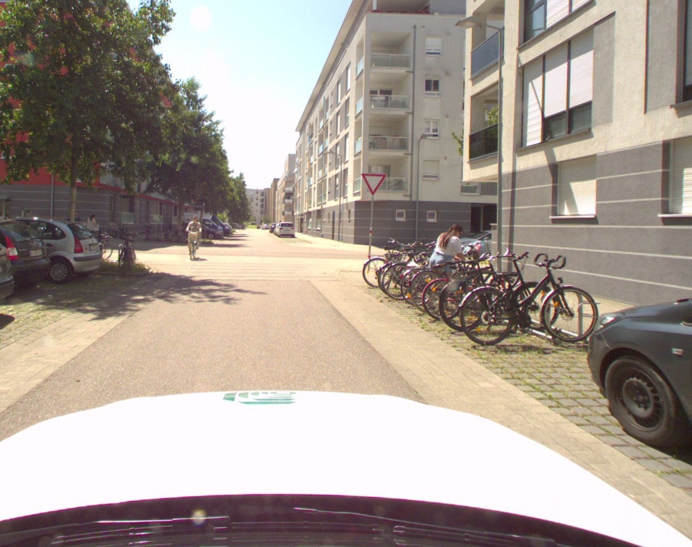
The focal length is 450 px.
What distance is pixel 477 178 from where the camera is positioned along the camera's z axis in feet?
52.8

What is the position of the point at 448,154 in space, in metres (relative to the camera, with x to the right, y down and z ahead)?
(6.60, -8.07, 32.15)

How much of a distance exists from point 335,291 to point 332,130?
3505cm

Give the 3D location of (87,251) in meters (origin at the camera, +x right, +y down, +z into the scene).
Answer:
(-6.22, -0.46, 9.85)

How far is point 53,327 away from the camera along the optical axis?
19.6 feet

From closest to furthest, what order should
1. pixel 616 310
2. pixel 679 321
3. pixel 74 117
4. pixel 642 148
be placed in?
pixel 679 321, pixel 616 310, pixel 642 148, pixel 74 117

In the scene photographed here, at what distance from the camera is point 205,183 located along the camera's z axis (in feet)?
105

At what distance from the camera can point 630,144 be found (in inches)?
389

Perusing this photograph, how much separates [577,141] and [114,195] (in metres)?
30.9

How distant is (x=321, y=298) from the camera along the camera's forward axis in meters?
9.33

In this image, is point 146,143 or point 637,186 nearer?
point 637,186

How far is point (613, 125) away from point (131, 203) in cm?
3662

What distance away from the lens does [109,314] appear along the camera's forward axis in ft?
22.6

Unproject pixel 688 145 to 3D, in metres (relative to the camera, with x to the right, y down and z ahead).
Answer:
(5.70, -2.23, 8.95)

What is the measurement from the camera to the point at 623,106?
998 cm

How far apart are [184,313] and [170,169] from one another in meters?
26.2

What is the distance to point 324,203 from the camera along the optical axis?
4752 cm

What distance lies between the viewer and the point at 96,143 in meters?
11.8

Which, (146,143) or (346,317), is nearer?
(346,317)

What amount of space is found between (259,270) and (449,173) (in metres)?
21.2

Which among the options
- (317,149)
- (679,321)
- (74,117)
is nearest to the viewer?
(679,321)

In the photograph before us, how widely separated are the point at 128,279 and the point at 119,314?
455 cm

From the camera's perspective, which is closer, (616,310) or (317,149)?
(616,310)
